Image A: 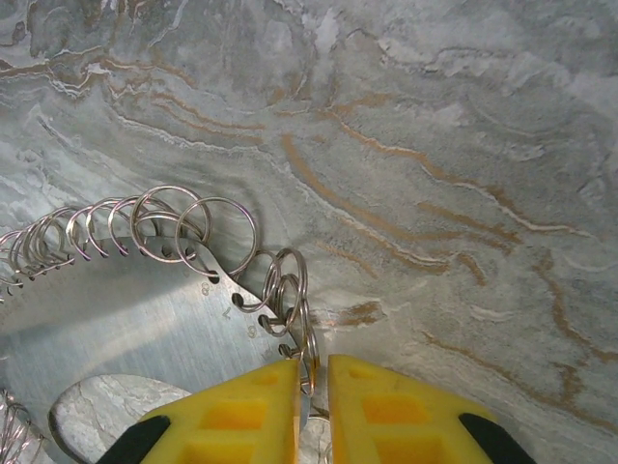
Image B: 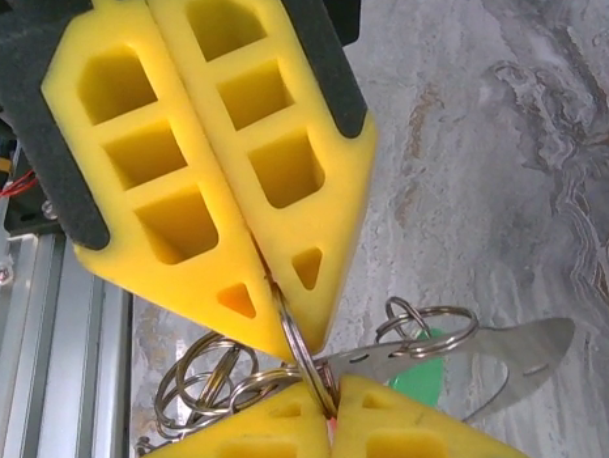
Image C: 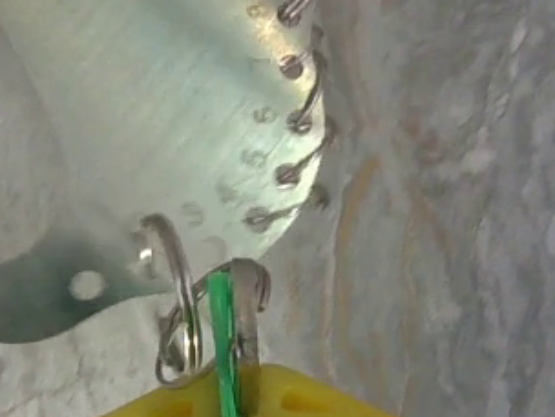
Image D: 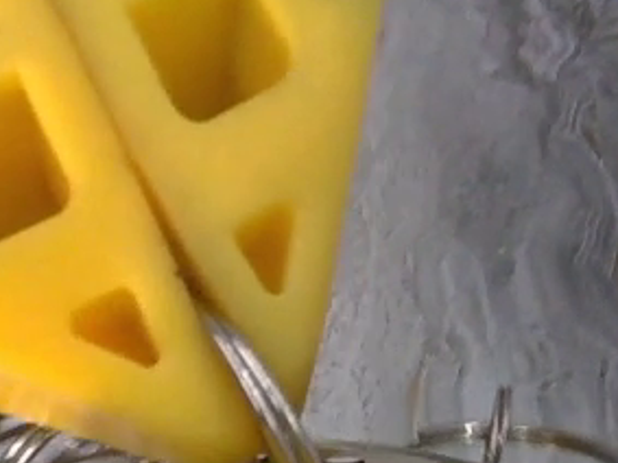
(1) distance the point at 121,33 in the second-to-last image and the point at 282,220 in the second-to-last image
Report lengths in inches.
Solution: 2.0 in
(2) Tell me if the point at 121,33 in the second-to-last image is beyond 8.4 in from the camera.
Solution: Nope
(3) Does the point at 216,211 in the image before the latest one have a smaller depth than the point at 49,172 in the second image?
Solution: Nope
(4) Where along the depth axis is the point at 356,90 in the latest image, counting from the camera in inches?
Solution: 2.6 in
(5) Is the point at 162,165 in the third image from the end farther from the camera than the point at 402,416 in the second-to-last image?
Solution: Nope
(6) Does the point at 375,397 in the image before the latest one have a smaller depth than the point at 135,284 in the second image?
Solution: Nope
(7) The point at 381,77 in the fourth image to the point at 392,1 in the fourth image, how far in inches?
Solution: 1.5 in
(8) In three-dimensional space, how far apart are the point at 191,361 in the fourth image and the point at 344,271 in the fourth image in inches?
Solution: 8.7 in
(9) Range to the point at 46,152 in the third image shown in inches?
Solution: 5.4 in
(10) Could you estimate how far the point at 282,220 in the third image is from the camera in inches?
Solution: 6.0 in
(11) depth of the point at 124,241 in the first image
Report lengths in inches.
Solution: 5.1 in
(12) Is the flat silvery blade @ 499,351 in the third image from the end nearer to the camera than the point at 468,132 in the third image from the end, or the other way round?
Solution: The flat silvery blade @ 499,351 in the third image from the end
